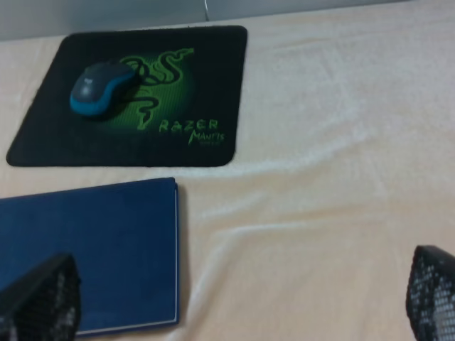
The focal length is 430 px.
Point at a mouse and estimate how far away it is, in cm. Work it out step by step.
Location: (104, 82)
Opposite edges: (73, 111), (125, 64)
Size in pixels = √((125 - 73)² + (111 - 64)²) = 70 px
Real size ≈ 9.6 cm
Distance from the camera = focal length × real size / size in pixels = 430 × 9.6 / 70 = 59.0 cm
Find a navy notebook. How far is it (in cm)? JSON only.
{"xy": [119, 229], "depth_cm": 43.0}
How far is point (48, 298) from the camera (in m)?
0.100
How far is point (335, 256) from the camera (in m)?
0.401
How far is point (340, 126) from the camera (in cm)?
49.7
